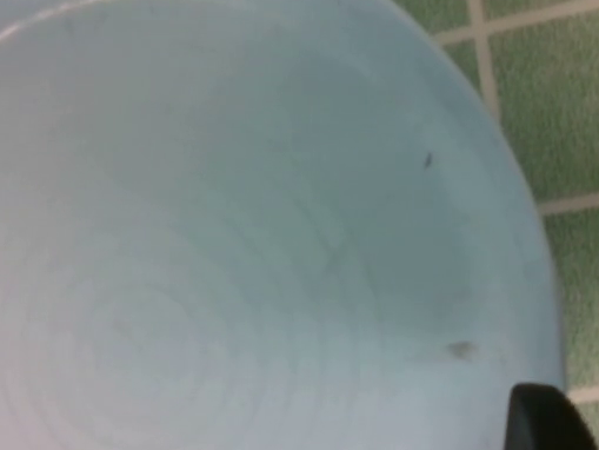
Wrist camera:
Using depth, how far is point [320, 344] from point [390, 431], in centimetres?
2.6 centimetres.
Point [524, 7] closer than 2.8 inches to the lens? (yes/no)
No.
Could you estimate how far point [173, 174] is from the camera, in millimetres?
178 millimetres.
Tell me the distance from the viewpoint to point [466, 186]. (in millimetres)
163 millimetres.
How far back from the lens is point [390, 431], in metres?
0.168 metres.
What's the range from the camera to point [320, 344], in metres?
0.171 metres.
